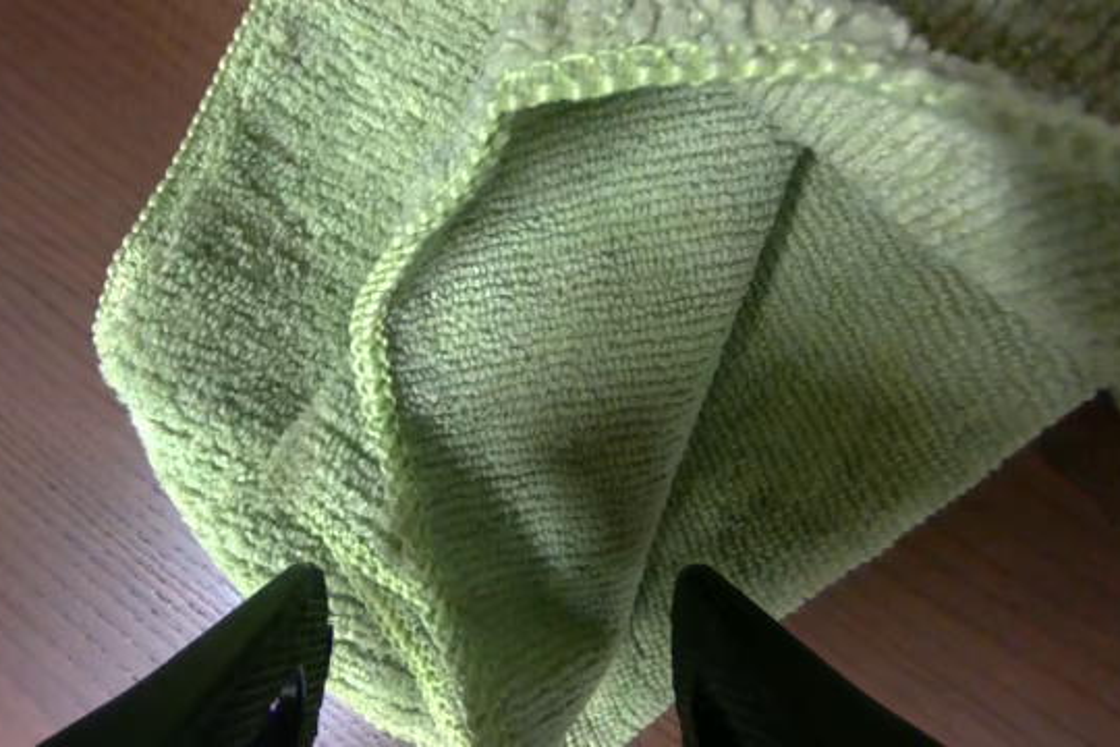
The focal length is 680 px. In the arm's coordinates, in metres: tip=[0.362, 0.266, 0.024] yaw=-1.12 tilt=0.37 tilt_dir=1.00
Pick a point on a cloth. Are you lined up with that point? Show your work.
Cloth: at (617, 287)
Going straight down, the gripper lands at: (495, 611)
Gap right in the image ≈ 0.016 m
Gap up in the image ≈ 0.047 m
Image right, in the arm's axes = (cos(yaw), sin(yaw)) = (cos(-1.12), sin(-1.12)) = (0.436, -0.900)
Image up, in the arm's axes = (-sin(yaw), cos(yaw)) = (0.900, 0.436)
Move = gap right × image right + gap up × image up = 0.016 × (0.436, -0.900) + 0.047 × (0.900, 0.436) = (0.049, 0.006) m
Goal = tip + move = (0.362, 0.266) + (0.049, 0.006) = (0.411, 0.272) m
Length of the move = √(0.049² + 0.006²) = 0.049 m
Lined up (within 0.02 m)? 0.049 ≥ 0.02, so no
